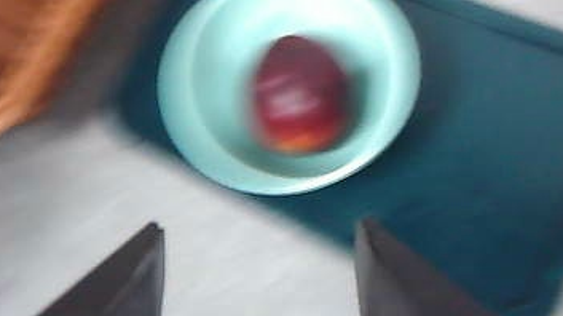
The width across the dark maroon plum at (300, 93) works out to 5 centimetres.
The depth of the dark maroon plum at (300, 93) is 35 centimetres.
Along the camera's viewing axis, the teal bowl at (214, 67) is 39 centimetres out.
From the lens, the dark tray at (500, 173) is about 37 centimetres away.
